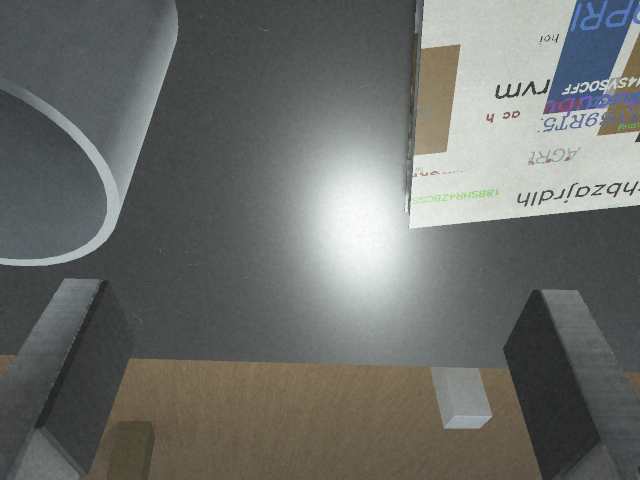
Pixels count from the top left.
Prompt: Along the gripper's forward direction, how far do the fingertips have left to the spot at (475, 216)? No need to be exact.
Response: ~13 cm.

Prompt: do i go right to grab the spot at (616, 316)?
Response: Yes.

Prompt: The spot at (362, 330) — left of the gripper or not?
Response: No.

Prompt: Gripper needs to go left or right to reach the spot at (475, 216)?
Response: Right.

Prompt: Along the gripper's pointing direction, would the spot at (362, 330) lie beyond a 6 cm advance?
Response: Yes.

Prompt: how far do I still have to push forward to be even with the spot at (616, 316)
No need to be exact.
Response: ~16 cm.

